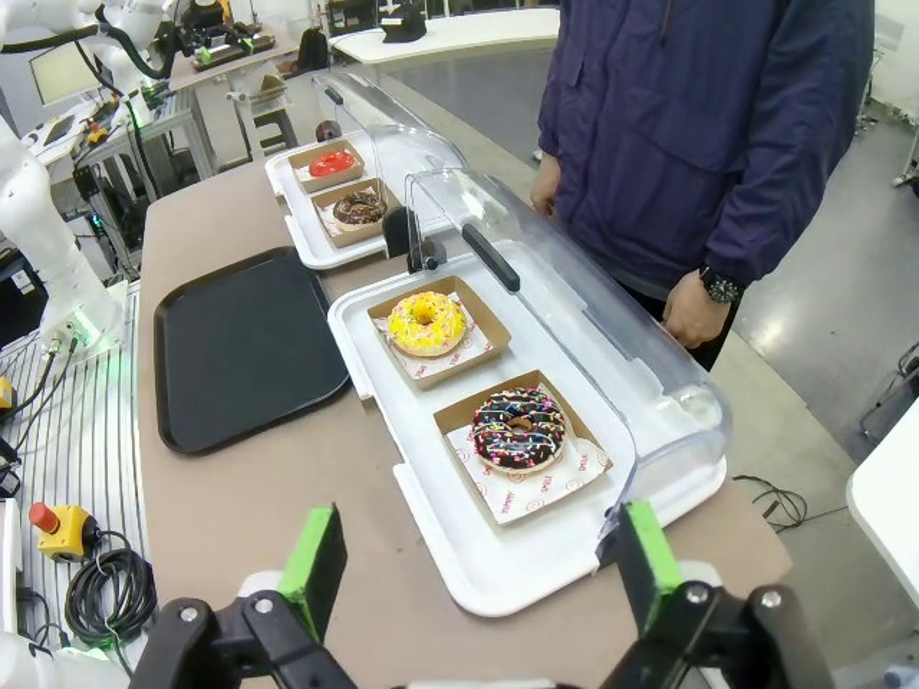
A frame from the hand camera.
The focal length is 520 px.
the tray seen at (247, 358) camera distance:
689 mm
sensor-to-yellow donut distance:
642 mm
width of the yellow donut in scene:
93 mm
